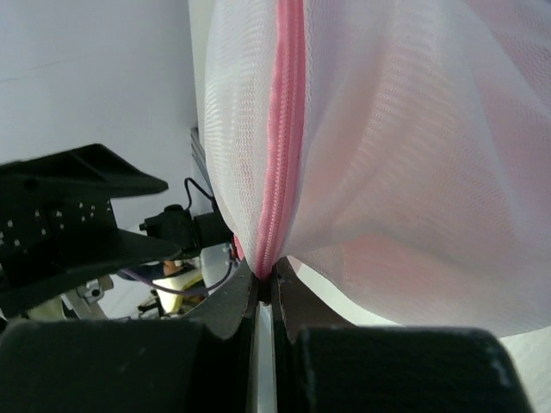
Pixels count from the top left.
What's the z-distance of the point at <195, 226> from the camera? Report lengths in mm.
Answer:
604 millimeters
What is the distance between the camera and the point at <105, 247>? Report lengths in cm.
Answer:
26.3 centimeters
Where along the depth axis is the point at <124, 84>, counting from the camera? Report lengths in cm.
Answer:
69.7 centimeters
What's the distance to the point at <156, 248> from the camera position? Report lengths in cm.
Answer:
26.0 centimeters
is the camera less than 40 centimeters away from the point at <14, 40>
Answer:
no
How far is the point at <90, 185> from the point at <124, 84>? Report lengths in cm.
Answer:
56.3 centimeters
